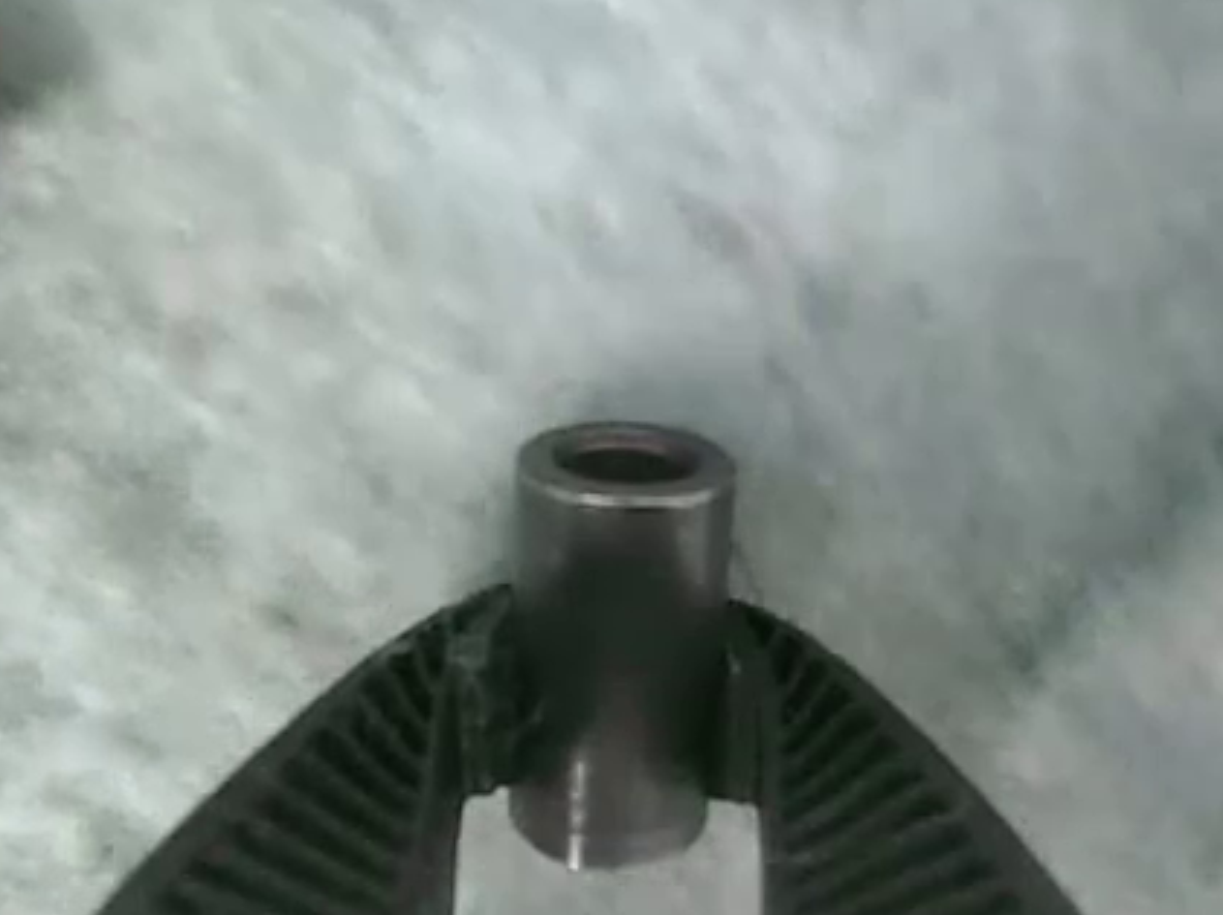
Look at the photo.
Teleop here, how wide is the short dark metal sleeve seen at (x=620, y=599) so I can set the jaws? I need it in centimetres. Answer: 1.7 centimetres
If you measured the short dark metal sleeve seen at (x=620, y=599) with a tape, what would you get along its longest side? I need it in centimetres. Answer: 3.9 centimetres
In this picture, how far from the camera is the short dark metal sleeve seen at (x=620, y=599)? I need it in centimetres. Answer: 10.7 centimetres
